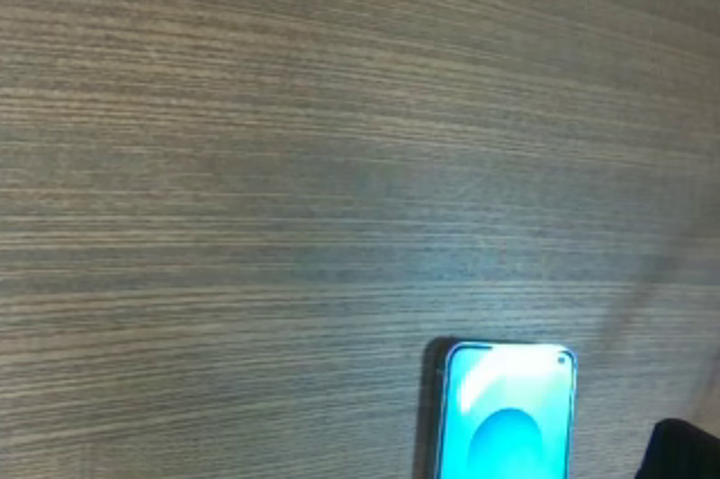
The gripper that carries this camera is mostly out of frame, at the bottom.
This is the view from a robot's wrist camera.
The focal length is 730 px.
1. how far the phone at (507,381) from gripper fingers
Roughly 23.3 centimetres
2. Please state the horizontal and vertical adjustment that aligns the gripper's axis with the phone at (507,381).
9.1 centimetres to the right, then 13.0 centimetres down
